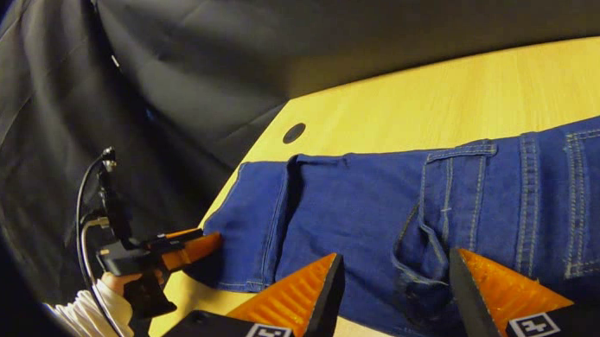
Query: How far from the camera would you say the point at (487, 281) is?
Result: 92 millimetres.
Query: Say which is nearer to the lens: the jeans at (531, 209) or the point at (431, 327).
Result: The jeans at (531, 209).
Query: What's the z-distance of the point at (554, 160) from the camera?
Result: 129 millimetres.
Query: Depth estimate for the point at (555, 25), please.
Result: 205 millimetres.
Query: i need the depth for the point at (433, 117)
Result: 316 millimetres.
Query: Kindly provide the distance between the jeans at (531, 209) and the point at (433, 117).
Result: 221 millimetres.
